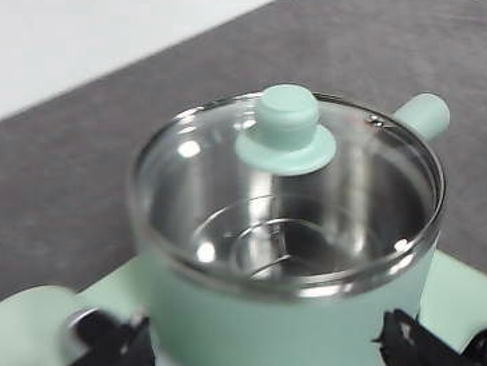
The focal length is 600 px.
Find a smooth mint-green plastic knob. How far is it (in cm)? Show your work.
Position in the image: (286, 144)
Endpoints: (255, 114), (332, 156)
Size in pixels = sqrt((332 - 255)**2 + (156 - 114)**2) = 88 px
True size ~ 4.2 cm
Distance from the camera = focal length * true size / size in pixels = 600 * 4.2 / 88 = 28.6 cm
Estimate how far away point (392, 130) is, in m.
0.335
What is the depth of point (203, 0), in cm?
78.1
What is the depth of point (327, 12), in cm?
84.1
